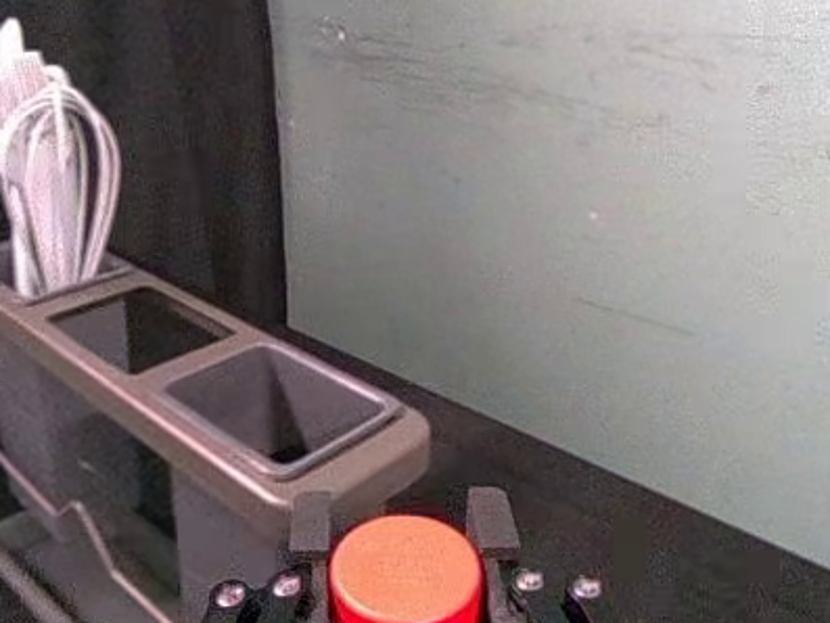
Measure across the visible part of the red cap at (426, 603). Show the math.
Actual span ≈ 2.6 cm
Edges: (329, 603), (486, 603)
Apparent span = 486 − 329 = 157 px
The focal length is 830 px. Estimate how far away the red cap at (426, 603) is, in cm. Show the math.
Distance = focal length × actual span ÷ apparent span = 830 × 2.6 ÷ 157 = 13.7 cm
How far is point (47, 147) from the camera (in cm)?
33.7
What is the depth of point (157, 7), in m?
0.942
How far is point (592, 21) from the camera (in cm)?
72.6
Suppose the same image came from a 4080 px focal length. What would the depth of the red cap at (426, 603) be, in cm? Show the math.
Distance = focal length × actual span ÷ apparent span = 4080 × 2.6 ÷ 157 = 67.6 cm
